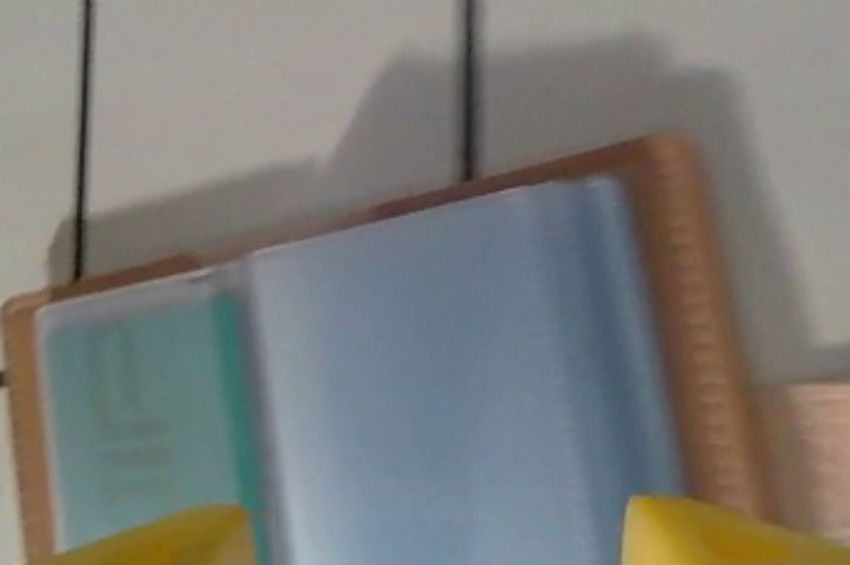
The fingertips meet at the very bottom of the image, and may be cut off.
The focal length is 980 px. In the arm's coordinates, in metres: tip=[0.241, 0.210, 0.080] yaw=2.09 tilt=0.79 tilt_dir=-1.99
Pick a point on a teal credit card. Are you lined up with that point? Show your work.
Teal credit card: pixel (130, 405)
Spot straight below the gripper: (646, 470)
Error right in the picture ≈ -0.108 m
Error up in the picture ≈ 0.007 m
Picture right, in the arm's axes = (cos(yaw), sin(yaw)) = (cos(2.09), sin(2.09)) = (-0.496, 0.868)
Picture up, in the arm's axes = (-sin(yaw), cos(yaw)) = (-0.868, -0.496)
Move = error right · picture right + error up · picture up = -0.108 · (-0.496, 0.868) + 0.007 · (-0.868, -0.496) = (0.047, -0.097) m
New position = tip + move = (0.241, 0.210) + (0.047, -0.097) = (0.288, 0.113) m
Distance to move = √(0.047² + (-0.097)²) = 0.108 m
Lined up (within 0.02 m)? 0.108 ≥ 0.02, so no
